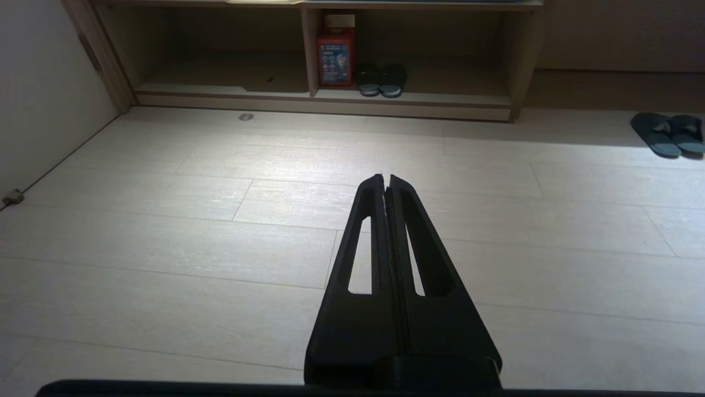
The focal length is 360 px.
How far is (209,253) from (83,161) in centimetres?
72.3

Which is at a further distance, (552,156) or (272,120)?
(272,120)

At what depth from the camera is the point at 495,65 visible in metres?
1.622

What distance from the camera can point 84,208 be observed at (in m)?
1.095

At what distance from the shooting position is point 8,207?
110.3cm

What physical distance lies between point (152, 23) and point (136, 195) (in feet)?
3.073

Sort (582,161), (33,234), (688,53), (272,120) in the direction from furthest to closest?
(688,53) > (272,120) > (582,161) > (33,234)

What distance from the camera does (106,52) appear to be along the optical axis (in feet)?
4.560

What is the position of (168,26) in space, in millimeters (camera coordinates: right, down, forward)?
(-892, -829, 1707)

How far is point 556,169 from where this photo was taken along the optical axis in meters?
1.203

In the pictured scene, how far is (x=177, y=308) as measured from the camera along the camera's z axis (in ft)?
2.750

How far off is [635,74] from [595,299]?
4.717 ft

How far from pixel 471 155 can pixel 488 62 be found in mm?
649

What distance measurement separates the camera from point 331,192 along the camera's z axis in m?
1.133

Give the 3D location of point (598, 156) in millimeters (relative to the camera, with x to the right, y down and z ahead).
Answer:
(854, -151, 1250)

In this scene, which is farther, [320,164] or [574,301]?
[320,164]

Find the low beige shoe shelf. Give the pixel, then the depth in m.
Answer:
(322, 102), 1.459 m

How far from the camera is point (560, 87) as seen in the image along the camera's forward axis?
162.1 cm
